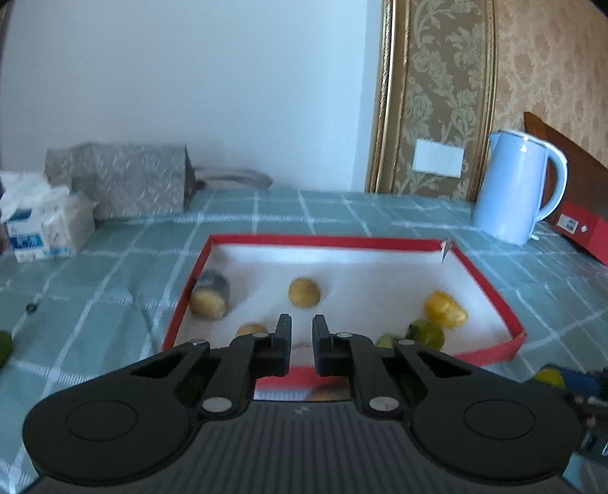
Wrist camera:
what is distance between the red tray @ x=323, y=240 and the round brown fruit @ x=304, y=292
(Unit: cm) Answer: 10.1 cm
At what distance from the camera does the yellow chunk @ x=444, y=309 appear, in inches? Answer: 10.0 in
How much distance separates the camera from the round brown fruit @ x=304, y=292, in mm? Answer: 264 mm
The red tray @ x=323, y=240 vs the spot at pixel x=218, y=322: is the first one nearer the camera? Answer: No
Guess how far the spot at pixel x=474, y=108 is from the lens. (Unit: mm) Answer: 646 mm
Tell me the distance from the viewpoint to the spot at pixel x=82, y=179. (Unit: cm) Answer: 36.7 cm
